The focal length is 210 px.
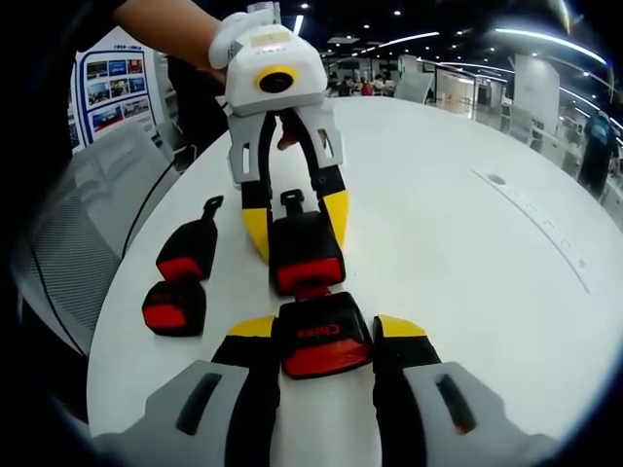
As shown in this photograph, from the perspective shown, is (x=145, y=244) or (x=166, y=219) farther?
(x=166, y=219)

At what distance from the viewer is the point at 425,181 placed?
0.884ft

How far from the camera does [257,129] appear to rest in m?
0.142

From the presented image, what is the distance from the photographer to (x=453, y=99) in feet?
12.483

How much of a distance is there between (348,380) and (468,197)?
0.271m

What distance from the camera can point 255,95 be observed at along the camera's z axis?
10.7cm

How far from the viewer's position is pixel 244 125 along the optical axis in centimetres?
14.0

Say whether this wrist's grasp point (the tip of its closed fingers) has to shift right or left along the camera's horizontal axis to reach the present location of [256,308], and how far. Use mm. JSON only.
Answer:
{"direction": "left", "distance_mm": 50}

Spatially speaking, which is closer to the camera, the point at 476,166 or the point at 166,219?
the point at 166,219

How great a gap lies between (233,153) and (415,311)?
0.183m

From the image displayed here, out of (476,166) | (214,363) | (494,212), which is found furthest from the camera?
(476,166)

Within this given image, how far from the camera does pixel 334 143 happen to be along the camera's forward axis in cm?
15.6

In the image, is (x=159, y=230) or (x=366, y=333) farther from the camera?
(x=159, y=230)

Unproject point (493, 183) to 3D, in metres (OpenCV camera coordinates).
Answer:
(0.300, -0.080, 0.252)

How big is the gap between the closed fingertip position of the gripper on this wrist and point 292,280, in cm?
3.6

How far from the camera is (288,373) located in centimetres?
8.8

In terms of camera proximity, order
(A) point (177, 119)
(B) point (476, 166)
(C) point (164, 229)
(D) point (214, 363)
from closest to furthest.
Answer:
1. (D) point (214, 363)
2. (C) point (164, 229)
3. (B) point (476, 166)
4. (A) point (177, 119)

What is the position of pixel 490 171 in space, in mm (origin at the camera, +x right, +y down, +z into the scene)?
(345, -116, 294)

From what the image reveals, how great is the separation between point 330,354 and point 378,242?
11.8 centimetres

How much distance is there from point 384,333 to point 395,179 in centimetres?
24.2

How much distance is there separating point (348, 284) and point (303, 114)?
0.455ft

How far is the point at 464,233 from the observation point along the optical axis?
17.8cm

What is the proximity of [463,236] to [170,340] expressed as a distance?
28.9cm

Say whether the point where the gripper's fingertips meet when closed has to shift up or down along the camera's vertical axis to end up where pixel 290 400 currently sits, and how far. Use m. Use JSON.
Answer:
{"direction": "down", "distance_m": 0.039}

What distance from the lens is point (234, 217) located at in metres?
0.241

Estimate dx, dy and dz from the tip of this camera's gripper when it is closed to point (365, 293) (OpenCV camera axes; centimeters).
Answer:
(3.1, -1.4, 2.0)

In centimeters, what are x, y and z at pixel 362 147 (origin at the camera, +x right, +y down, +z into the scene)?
(9.1, -16.8, 39.0)
